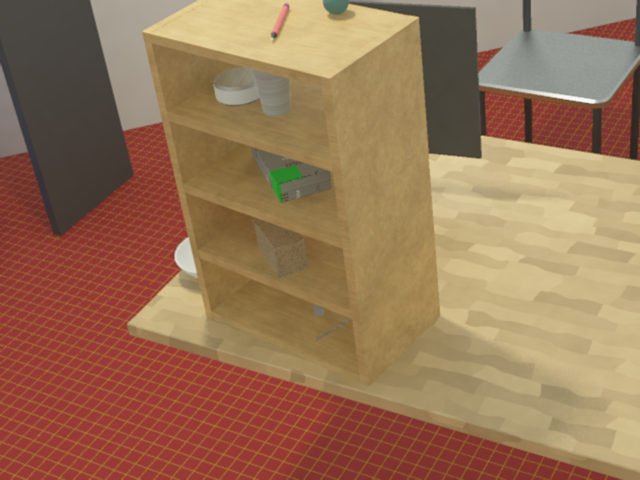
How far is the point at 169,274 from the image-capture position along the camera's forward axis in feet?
11.845

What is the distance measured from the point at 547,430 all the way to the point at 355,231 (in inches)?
17.71

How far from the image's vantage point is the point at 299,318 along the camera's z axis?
208.4cm

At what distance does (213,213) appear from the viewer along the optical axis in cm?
205.7

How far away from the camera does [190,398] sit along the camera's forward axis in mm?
3105

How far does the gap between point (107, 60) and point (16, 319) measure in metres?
1.241

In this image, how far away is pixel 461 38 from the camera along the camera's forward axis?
2169 mm

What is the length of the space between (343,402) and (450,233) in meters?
0.889

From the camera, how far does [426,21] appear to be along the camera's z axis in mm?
2178

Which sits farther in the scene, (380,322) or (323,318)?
(323,318)

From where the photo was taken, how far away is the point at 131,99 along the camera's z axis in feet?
14.466

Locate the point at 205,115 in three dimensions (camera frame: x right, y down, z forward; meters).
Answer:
(-0.192, -0.209, 1.860)

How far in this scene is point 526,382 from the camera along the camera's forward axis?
1.894 meters

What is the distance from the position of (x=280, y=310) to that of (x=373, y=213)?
403mm

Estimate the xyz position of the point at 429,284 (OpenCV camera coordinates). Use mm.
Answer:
(197, 80, 2001)

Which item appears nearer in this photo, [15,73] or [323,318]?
[323,318]

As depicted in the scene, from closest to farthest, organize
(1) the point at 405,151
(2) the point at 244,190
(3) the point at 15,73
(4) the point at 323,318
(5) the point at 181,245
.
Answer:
(1) the point at 405,151 → (2) the point at 244,190 → (4) the point at 323,318 → (5) the point at 181,245 → (3) the point at 15,73
